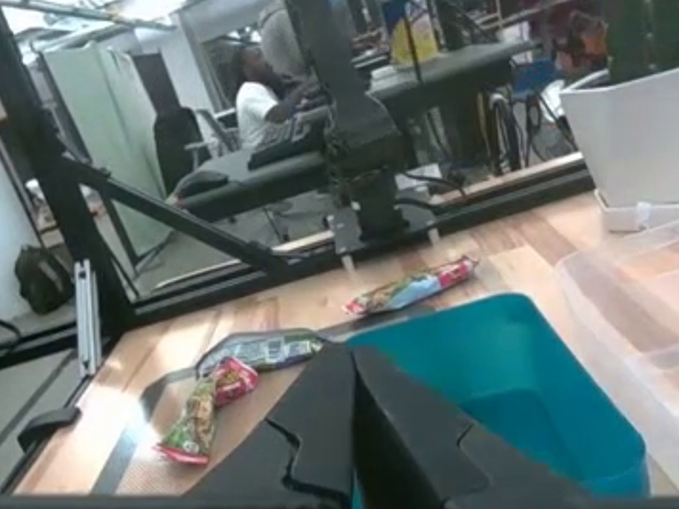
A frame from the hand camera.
Q1. Compare the depth of the spot at (470, 319) and the spot at (388, 101). Which is farther?
A1. spot at (388, 101)

Q2. Looking at this photo, is the spot at (405, 111) farther from the camera than the spot at (105, 338)? (Y/N)
A2. Y

Q3. Say the depth of the spot at (672, 361). (in inches) No need to be exact. Digits only.
A3. 16

Q4. Depth estimate for the spot at (151, 4), please. (in inches) No need to be exact. Digits only.
A4. 161

Q5. Roughly how far is the spot at (239, 347) from the spot at (388, 101) in the actual scene, in inches? No need to be exact. Digits only.
A5. 30

Q6. What's the range from the camera to the spot at (239, 347), in inches? No need to be exact. Digits only.
A6. 23

Q7. what is distance between the spot at (105, 338) and the spot at (470, 319)
(in inches) No need to be exact. Digits only.
A7. 21

